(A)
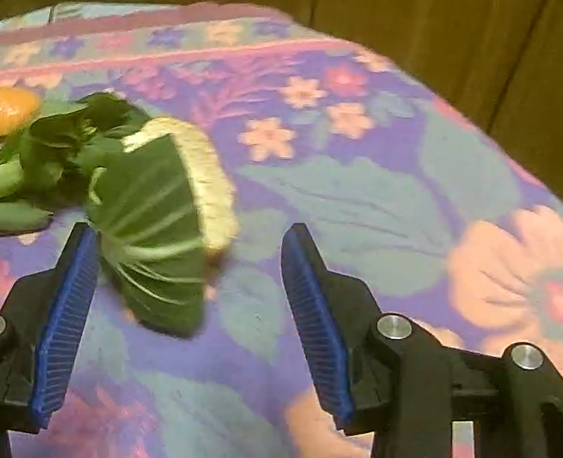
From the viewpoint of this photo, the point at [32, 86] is 26.8 cm away.
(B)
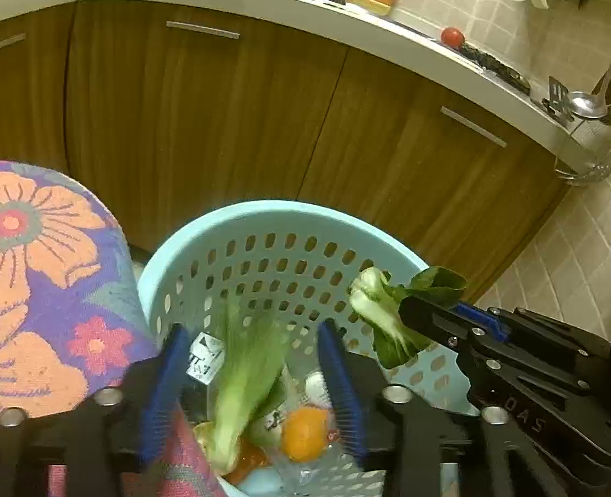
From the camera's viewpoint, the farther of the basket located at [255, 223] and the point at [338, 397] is the basket located at [255, 223].
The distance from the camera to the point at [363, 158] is 61.0 cm.
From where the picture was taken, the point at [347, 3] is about 78.2 cm away.
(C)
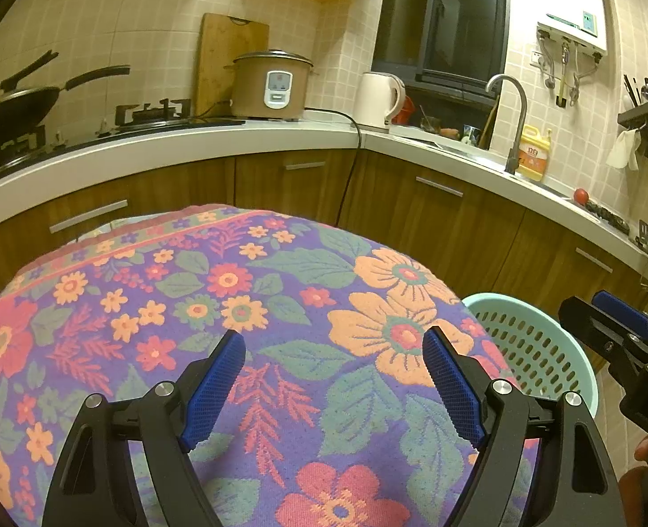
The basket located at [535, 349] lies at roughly 35.8 cm from the camera.
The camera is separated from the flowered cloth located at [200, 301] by 22.3 cm.
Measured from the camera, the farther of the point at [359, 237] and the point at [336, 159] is the point at [336, 159].
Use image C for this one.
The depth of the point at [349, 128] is 77.6 cm.
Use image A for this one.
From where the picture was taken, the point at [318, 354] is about 9.6 cm away.
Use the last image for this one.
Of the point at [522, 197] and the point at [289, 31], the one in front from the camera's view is the point at [522, 197].
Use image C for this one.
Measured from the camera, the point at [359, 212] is 89.9 cm away.
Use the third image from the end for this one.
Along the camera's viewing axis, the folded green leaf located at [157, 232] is 16.1 cm out.
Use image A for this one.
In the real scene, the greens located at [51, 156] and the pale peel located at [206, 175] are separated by 7.2 cm, point to point.
